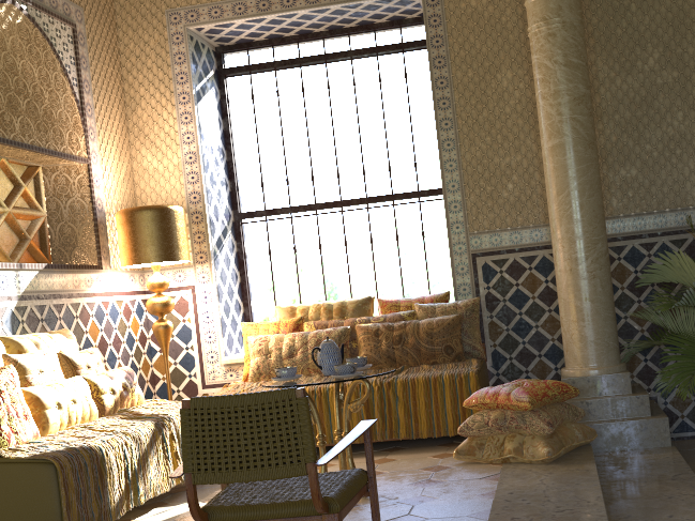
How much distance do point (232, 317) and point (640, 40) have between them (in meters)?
5.80

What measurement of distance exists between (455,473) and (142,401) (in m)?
3.16

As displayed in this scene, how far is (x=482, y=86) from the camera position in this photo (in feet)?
35.1

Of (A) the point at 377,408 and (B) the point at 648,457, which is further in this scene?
(A) the point at 377,408

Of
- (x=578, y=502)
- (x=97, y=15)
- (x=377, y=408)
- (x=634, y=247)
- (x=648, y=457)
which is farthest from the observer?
(x=97, y=15)

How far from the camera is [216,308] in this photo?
1132 centimetres

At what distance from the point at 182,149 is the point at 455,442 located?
476 centimetres

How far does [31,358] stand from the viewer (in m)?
8.04

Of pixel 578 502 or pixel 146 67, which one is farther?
pixel 146 67

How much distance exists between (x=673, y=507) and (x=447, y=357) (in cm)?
358

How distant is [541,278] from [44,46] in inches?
226

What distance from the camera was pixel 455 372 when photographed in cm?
945

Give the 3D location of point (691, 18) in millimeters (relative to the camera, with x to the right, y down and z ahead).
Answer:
(3765, -2656, 10203)

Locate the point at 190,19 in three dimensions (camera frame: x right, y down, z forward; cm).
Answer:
(-184, -283, 1143)

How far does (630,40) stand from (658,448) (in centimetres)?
450

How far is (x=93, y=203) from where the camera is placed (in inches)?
412

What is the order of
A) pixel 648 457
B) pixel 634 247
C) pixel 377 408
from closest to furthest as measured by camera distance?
pixel 648 457
pixel 377 408
pixel 634 247

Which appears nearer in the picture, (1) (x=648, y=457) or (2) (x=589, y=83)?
(1) (x=648, y=457)

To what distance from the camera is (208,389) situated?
1133 cm

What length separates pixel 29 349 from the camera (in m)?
8.47

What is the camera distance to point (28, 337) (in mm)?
8623

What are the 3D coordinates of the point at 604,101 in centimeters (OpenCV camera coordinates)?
(286, -178, 1040)

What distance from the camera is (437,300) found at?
10.6 metres
